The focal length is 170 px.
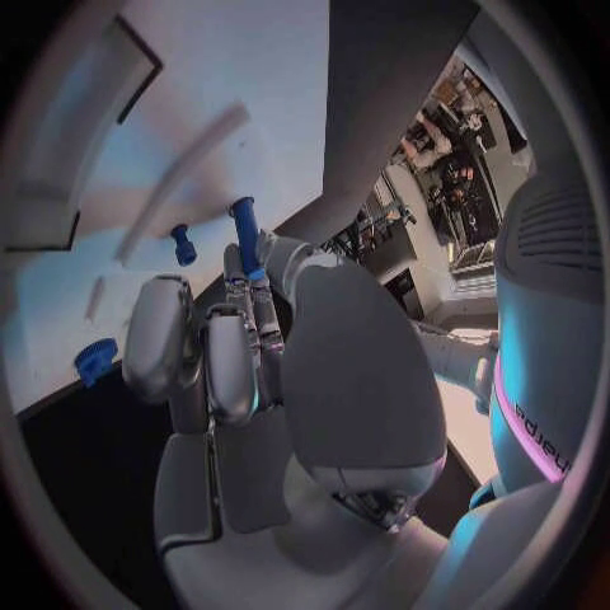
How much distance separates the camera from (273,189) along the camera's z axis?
137 millimetres

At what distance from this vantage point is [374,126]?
0.127 meters

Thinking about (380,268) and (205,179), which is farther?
(380,268)

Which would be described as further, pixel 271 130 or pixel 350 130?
pixel 350 130

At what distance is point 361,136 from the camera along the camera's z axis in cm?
13.7

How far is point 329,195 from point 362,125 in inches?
4.65

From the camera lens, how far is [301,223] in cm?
27.4

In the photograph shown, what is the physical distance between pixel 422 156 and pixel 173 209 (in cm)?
264.5

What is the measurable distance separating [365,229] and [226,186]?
1.436 meters

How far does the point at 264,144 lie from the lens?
8.7cm

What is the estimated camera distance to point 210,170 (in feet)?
0.252

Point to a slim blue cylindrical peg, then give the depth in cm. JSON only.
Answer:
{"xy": [245, 235], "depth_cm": 12.1}

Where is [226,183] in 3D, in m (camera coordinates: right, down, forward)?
(-0.047, -0.062, 0.094)

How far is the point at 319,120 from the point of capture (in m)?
0.092

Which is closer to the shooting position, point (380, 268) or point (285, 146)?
point (285, 146)

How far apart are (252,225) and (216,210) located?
2.8 centimetres

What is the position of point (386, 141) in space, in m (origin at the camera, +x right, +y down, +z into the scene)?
(0.110, -0.166, 0.164)

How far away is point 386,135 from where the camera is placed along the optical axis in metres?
0.150
